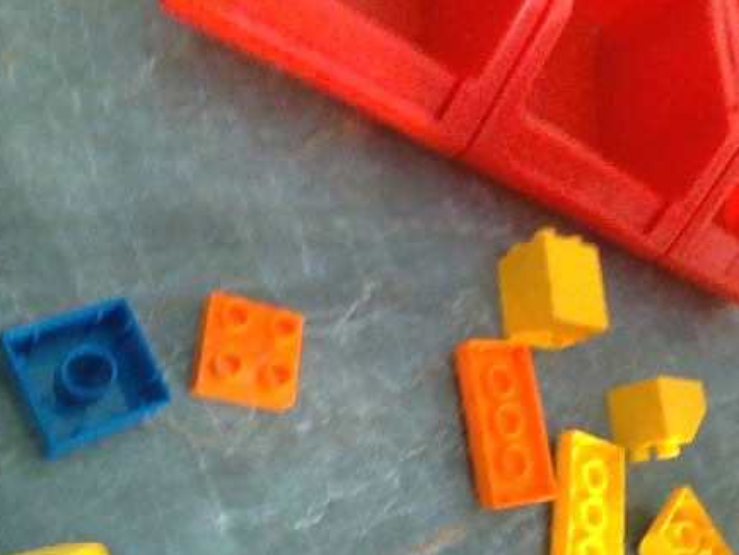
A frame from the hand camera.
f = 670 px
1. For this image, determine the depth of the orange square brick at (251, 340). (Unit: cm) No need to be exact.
21 centimetres or so.
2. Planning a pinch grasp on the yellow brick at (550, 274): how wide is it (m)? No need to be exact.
Just about 0.04 metres.
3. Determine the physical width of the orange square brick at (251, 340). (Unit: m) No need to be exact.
Something like 0.03 metres.
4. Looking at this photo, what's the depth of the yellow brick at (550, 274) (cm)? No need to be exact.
Depth: 27 centimetres.
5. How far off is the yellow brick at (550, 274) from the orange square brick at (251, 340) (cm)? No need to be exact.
I'd say 13 centimetres.
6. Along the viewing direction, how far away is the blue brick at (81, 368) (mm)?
That's 178 millimetres.
